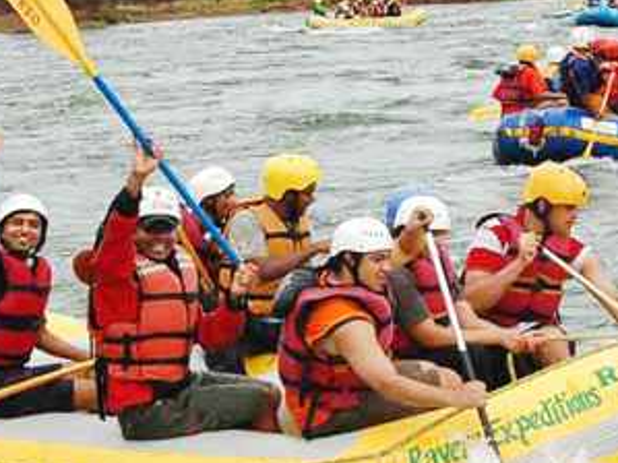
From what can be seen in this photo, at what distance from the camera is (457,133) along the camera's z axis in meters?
19.9

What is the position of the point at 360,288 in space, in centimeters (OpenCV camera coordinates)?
(19, 21, 596)

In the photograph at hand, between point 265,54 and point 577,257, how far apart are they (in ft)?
84.6

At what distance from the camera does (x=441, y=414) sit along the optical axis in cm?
628

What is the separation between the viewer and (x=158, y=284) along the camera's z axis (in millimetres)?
6185

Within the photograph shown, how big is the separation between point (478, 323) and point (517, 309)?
0.42 metres

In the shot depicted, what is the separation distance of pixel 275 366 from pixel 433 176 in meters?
9.77

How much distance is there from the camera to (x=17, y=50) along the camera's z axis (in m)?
35.8

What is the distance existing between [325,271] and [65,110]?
1793cm

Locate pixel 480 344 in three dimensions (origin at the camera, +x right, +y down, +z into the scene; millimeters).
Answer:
(718, 473, 6800)

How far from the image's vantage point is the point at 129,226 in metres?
5.94

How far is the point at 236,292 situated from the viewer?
692 cm

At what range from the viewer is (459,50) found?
104 ft

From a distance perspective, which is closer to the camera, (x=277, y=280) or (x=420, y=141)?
(x=277, y=280)

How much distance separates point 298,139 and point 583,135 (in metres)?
4.54

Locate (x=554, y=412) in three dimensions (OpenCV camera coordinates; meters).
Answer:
(0.96, 0.71, 6.36)

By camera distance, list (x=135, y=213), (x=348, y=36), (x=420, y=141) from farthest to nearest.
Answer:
(x=348, y=36) > (x=420, y=141) > (x=135, y=213)

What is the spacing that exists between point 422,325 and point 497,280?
1.75ft

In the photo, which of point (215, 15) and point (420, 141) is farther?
point (215, 15)

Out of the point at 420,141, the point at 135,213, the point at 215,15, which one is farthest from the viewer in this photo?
the point at 215,15

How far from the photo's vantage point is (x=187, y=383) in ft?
21.2

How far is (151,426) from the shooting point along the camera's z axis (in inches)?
251

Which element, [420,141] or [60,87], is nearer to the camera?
[420,141]
